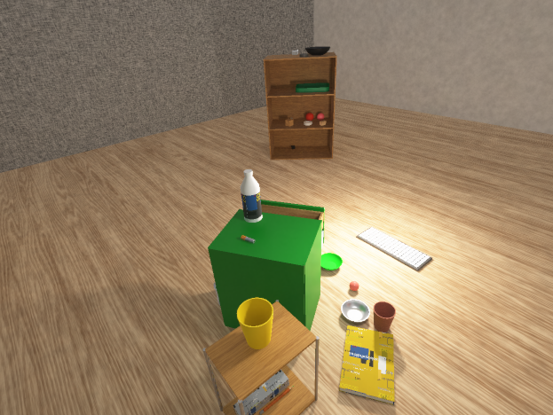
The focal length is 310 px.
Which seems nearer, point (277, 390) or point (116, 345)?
point (277, 390)

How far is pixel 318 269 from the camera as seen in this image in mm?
1197

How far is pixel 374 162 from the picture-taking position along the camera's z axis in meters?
2.509

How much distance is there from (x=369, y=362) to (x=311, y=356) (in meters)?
0.201

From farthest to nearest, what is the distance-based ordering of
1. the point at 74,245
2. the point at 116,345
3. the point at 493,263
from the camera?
the point at 74,245
the point at 493,263
the point at 116,345

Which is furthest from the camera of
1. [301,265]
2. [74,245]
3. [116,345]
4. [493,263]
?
[74,245]

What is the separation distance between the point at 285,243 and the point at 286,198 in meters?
1.074

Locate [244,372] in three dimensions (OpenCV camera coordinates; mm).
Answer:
(-77, 401, 752)

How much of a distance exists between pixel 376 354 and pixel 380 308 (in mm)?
175

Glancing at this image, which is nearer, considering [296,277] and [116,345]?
[296,277]

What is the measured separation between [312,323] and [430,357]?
0.425 metres

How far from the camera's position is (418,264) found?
145.0cm

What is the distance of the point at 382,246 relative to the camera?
5.187 feet

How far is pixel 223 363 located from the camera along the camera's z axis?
77.7 centimetres

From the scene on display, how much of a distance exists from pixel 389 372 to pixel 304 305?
0.357 metres

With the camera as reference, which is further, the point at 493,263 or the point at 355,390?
the point at 493,263

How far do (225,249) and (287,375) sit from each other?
47.3cm

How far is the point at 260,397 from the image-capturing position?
3.123 feet

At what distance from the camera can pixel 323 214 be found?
4.066ft

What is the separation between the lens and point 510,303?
125.1 cm

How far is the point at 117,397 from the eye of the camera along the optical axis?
102.2 cm

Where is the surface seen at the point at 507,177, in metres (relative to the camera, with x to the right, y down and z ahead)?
(1.616, -0.207, 2.165)

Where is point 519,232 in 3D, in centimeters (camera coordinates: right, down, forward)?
(128.8, 13.5, 163.6)
